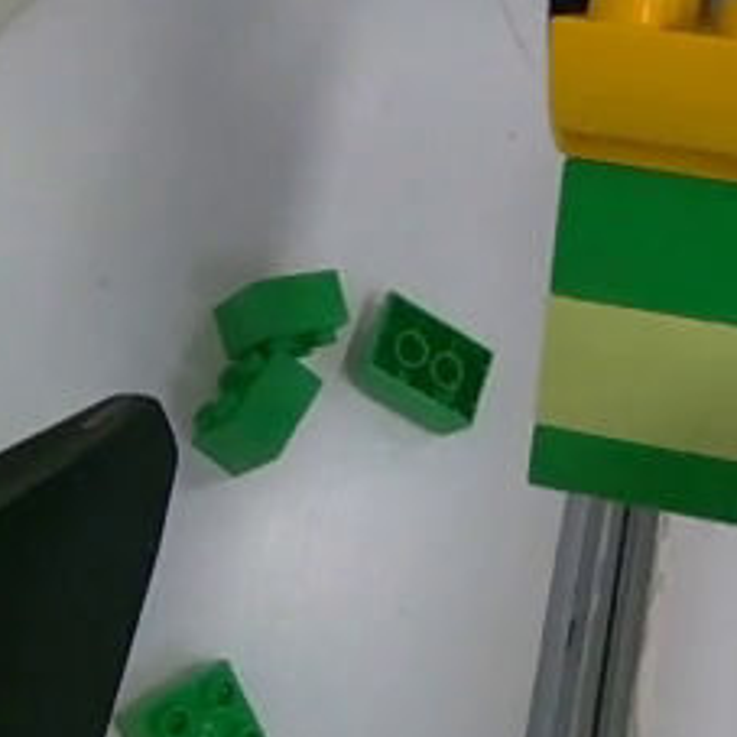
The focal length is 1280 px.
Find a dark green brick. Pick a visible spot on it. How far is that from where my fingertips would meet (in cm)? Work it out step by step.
Where the fingertips would meet: pixel (503, 437), depth ≈ 14.9 cm
Dark green brick: pixel (644, 241), depth ≈ 16.8 cm
Forward = object depth - fingertip depth = 16.8 - 14.9 = 1.9 cm
Right of the fingertips ≈ 1.8 cm
Down from the fingertips ≈ -2.3 cm
Total distance = √(forward² + right² + down²) = √(1.9² + 1.8² + (-2.3)²) = 3.5 cm
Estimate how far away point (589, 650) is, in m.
0.49
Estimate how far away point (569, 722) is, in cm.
47.3
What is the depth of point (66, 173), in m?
0.41
